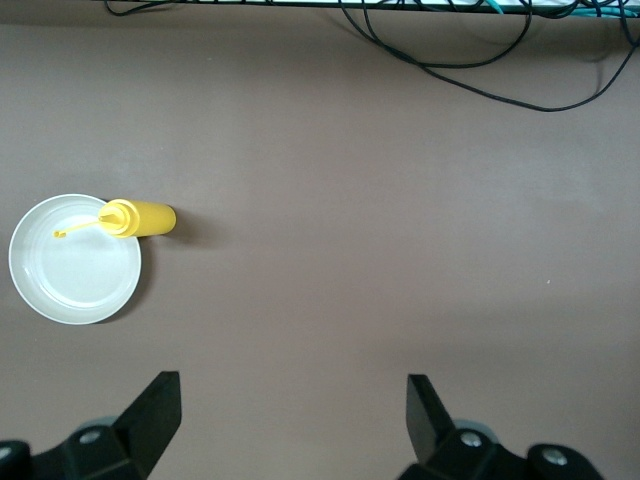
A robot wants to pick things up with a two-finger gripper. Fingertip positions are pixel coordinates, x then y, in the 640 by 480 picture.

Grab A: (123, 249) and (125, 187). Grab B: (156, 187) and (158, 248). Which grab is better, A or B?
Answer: A

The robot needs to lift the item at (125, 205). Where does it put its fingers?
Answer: [[126, 245], [127, 191]]

